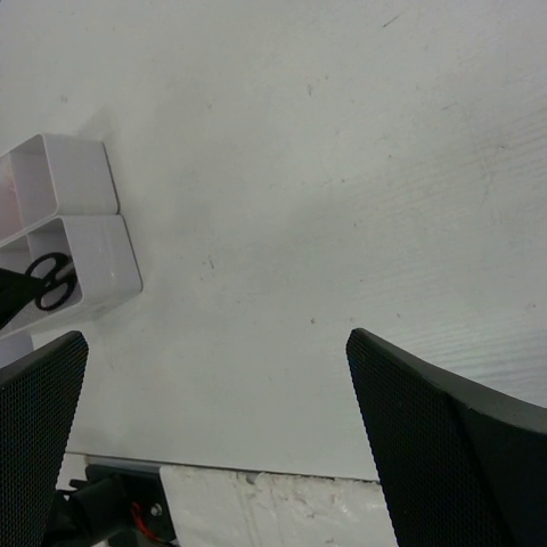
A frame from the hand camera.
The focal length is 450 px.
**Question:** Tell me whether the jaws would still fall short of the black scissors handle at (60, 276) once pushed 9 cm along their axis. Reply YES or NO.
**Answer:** YES

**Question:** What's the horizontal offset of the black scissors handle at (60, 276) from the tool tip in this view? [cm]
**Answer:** Best guess: 16.1 cm left.

